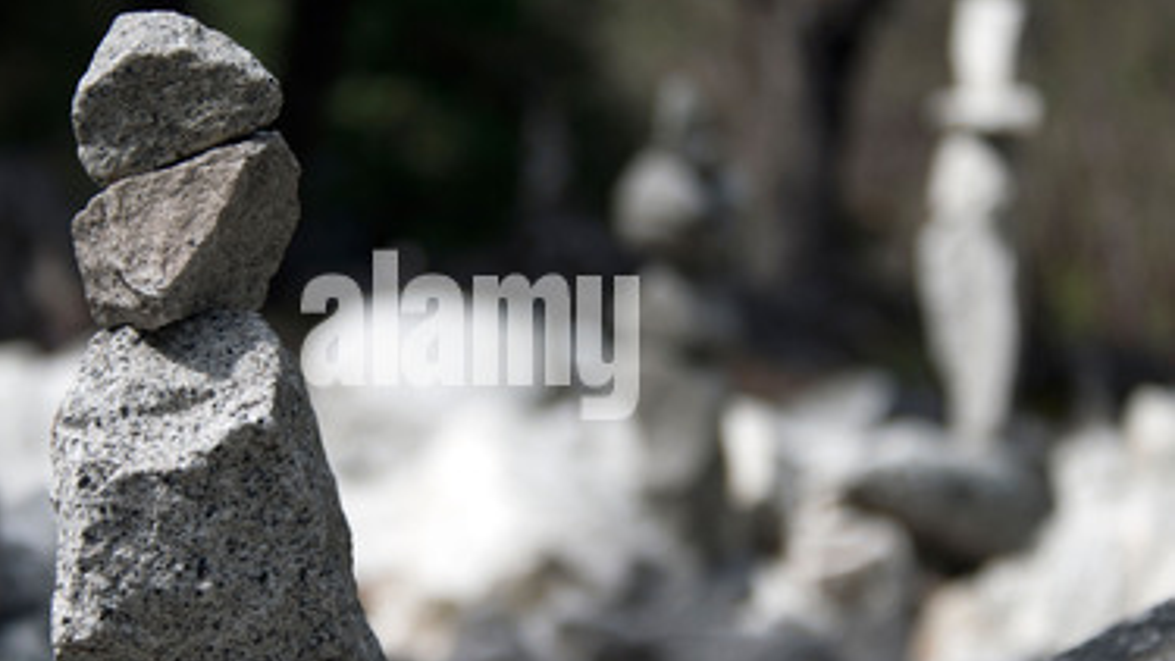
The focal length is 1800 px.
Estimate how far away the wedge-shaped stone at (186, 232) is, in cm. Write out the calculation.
Endpoints: (80, 277), (300, 209)
Real size ≈ 31.7 cm
Apparent size = √((300 − 80)² + (277 − 209)²) = 230 px
Distance = focal length × real size / apparent size = 1800 × 31.7 / 230 = 248.1 cm
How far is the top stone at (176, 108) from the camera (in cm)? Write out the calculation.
Endpoints: (71, 99), (282, 99)
Real size ≈ 29.0 cm
Apparent size = 282 − 71 = 211 px
Distance = focal length × real size / apparent size = 1800 × 29.0 / 211 = 247.4 cm
